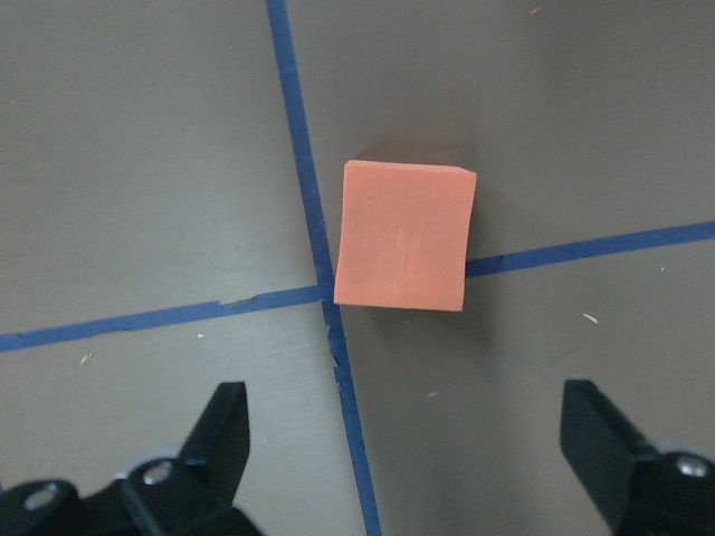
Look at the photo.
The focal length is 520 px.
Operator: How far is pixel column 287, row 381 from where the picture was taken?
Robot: 276 millimeters or so.
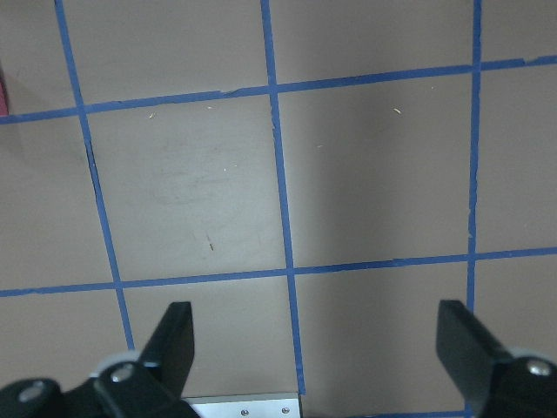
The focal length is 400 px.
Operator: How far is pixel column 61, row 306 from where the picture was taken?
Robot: 555 millimeters or so.
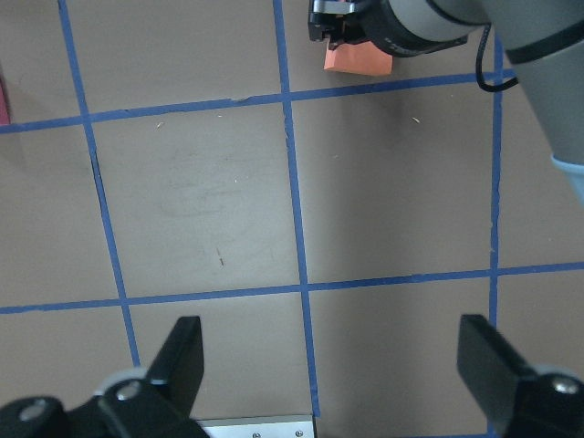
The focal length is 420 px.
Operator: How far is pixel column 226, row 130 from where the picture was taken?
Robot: 498 millimeters or so.
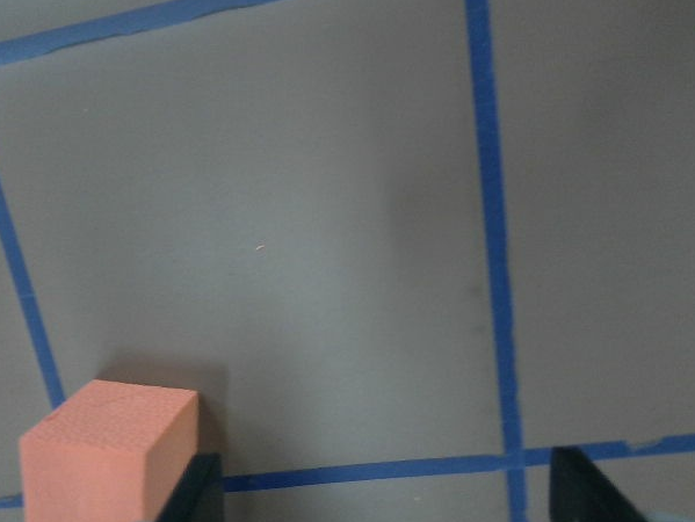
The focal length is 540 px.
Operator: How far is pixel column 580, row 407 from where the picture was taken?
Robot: 260 millimeters or so.
